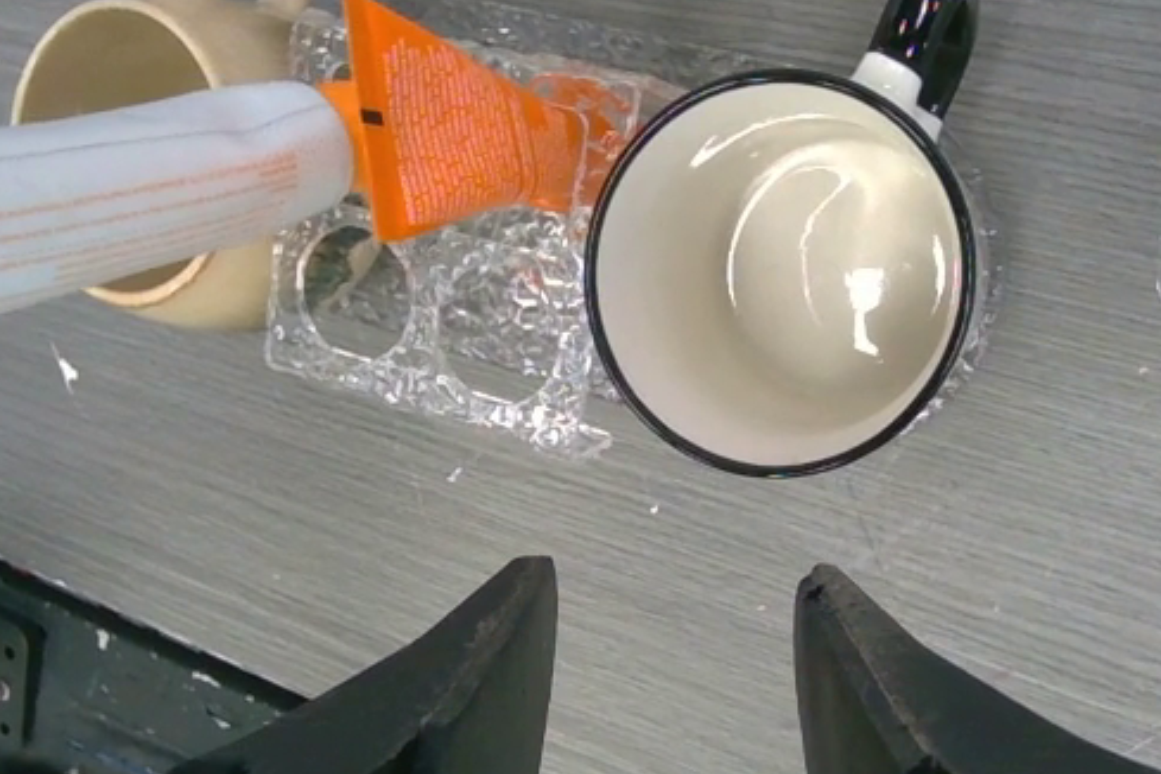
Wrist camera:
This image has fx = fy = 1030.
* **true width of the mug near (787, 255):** 8.5 centimetres.
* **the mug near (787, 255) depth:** 32.0 centimetres.
